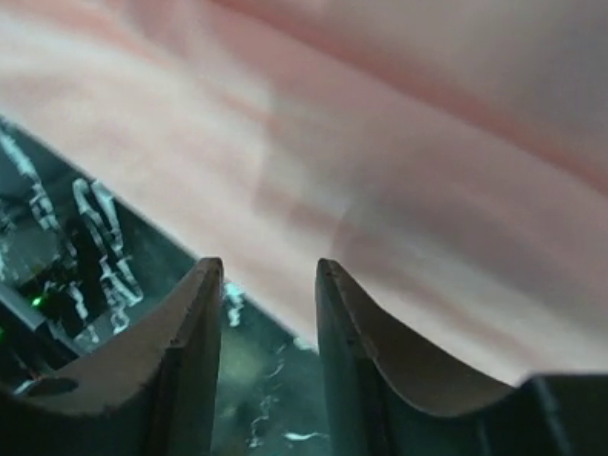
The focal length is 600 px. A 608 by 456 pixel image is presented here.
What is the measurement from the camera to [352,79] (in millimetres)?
122

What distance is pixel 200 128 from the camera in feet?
0.518

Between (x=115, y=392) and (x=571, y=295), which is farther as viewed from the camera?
(x=571, y=295)

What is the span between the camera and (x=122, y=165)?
0.617ft

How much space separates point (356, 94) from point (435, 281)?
0.047 metres

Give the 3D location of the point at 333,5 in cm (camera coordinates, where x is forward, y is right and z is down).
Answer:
(11.7, 0.6, -4.4)

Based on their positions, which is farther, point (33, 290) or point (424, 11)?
point (33, 290)

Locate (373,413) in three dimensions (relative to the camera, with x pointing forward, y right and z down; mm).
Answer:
(72, 8, 22)

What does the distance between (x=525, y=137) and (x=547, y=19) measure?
0.074 ft

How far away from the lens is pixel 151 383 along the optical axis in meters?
0.075

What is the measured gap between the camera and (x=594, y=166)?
0.107m

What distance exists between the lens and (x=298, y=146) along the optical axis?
0.139 m

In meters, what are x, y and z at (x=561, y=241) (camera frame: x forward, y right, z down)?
(0.115, 0.048, 0.002)

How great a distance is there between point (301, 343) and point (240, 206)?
6.6 cm

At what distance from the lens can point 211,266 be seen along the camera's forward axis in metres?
0.138

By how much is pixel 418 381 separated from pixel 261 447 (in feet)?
0.803

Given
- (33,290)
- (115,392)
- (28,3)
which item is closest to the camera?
(115,392)

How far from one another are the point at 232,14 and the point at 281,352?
0.441 feet

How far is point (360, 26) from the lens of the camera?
11.6cm

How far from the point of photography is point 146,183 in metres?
0.186

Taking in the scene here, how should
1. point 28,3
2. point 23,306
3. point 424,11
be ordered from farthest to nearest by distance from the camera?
point 23,306, point 28,3, point 424,11

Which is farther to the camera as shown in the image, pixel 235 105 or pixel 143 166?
pixel 143 166
